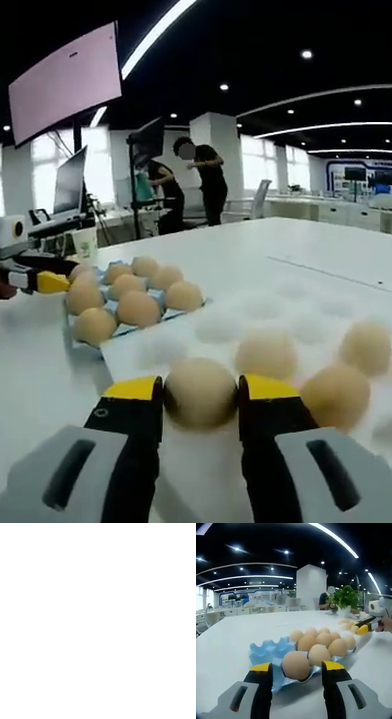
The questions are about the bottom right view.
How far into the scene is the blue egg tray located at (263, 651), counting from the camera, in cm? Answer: 17.1 centimeters
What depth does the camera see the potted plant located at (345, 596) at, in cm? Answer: 70.5 centimeters
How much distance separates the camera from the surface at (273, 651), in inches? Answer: 6.5 inches
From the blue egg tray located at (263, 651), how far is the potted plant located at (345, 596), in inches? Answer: 32.6 inches
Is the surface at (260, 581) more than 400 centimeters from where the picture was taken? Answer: yes
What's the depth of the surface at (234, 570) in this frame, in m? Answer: 3.128 meters
